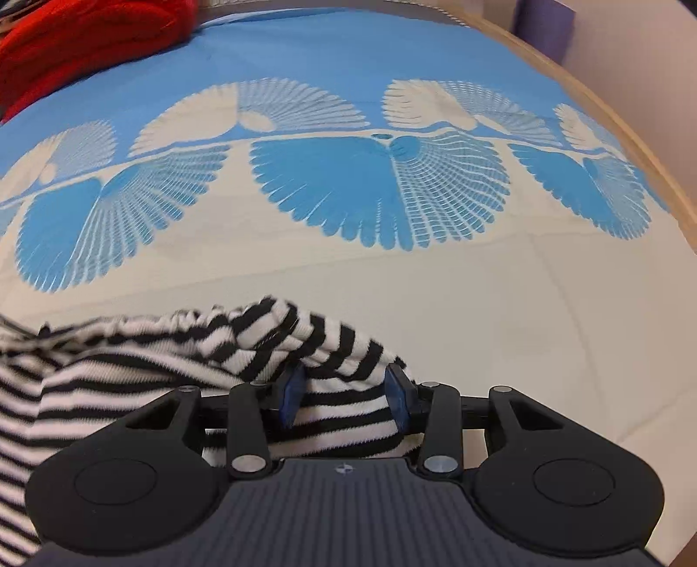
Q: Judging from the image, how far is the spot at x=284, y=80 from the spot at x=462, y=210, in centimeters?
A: 31.3
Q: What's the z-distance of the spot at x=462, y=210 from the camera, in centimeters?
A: 26.8
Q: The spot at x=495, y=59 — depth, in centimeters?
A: 53.1
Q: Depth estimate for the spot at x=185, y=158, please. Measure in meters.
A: 0.286
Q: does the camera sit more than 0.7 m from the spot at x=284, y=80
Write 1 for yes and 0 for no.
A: 0
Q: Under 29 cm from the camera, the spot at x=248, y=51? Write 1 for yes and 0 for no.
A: 0
